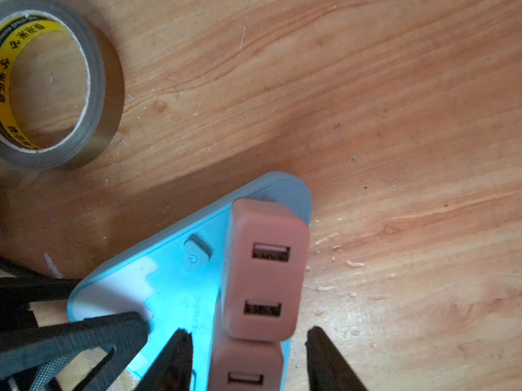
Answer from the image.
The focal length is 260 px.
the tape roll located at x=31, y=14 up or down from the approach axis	up
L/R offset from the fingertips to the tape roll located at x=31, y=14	left by 0.13 m
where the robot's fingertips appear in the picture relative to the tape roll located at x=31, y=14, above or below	below
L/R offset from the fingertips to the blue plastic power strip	left by 0.04 m
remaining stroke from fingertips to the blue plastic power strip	0.03 m
